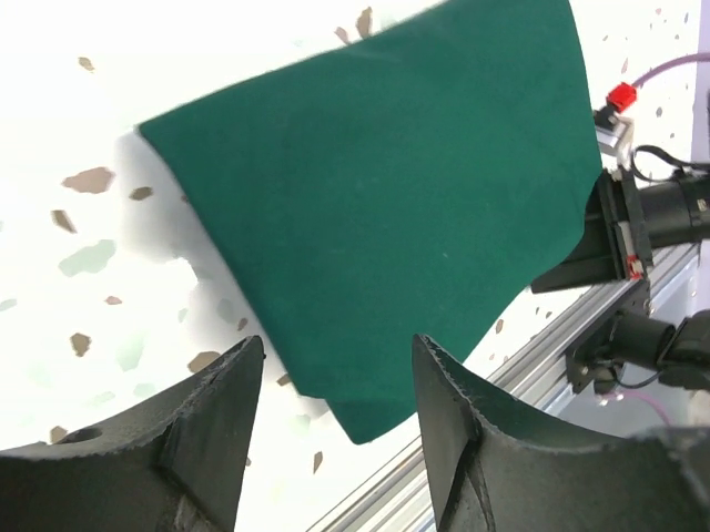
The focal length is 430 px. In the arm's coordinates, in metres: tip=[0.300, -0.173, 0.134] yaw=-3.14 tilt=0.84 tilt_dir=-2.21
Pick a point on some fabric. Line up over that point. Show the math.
Fabric: at (383, 185)
Spot straight below the gripper: (258, 293)
Gap right in the image ≈ 0.070 m
Gap up in the image ≈ 0.051 m
Image right, in the arm's axes = (cos(yaw), sin(yaw)) = (cos(-3.14), sin(-3.14)) = (-1.000, -0.002)
Image up, in the arm's axes = (-sin(yaw), cos(yaw)) = (0.002, -1.000)
Move = gap right × image right + gap up × image up = 0.070 × (-1.000, -0.002) + 0.051 × (0.002, -1.000) = (-0.070, -0.051) m
Goal = tip + move = (0.300, -0.173) + (-0.070, -0.051) = (0.230, -0.224) m
Distance to move = √((-0.070)² + (-0.051)²) = 0.087 m
Lined up to begin with (within 0.02 m)? 0.087 ≥ 0.02, so no
